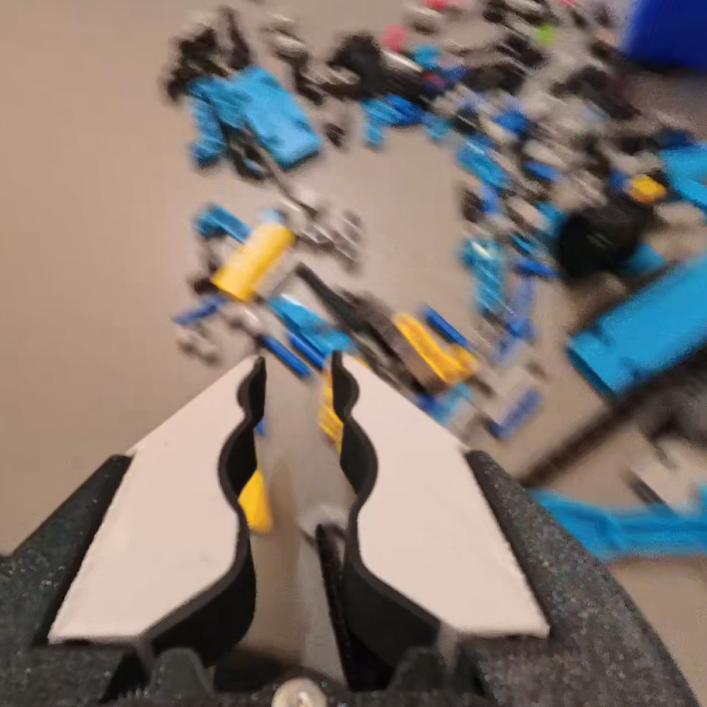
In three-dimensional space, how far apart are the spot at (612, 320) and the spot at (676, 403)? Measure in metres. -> 0.039 m
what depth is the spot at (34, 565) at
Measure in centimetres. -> 6.4 cm
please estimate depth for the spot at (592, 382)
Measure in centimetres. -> 19.7 cm
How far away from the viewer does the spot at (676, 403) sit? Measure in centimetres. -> 18.1 cm
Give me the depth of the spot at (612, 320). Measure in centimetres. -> 20.0 cm
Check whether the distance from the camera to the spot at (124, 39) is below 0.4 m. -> Yes
